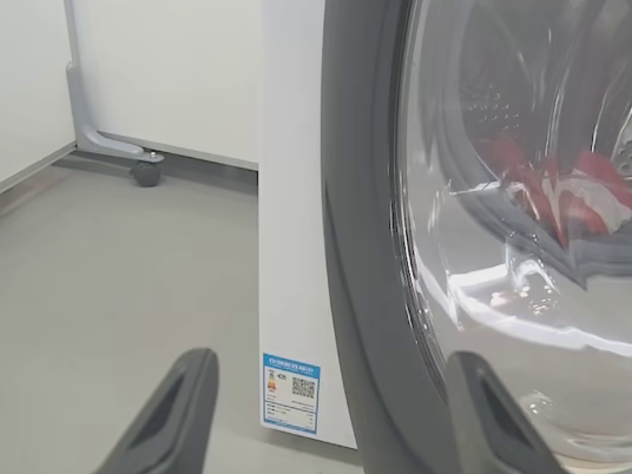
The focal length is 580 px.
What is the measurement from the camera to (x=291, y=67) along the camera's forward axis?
0.434 meters

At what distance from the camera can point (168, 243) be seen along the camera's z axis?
3.316 ft

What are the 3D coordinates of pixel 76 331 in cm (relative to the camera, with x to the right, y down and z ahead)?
(-33.3, 13.5, 80.6)

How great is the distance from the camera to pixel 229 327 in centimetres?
82.7

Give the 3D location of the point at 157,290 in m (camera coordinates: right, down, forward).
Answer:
(-0.243, 0.087, 0.895)

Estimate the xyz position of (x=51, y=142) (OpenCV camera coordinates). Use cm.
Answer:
(-50.9, -18.0, 113.8)

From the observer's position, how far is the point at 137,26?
1.079 m

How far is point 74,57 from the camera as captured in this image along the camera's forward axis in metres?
1.149

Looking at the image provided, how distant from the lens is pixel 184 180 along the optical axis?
1.234 metres

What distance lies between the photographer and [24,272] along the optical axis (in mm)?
919

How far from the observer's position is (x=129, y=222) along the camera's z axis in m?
1.071

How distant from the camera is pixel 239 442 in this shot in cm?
64.9
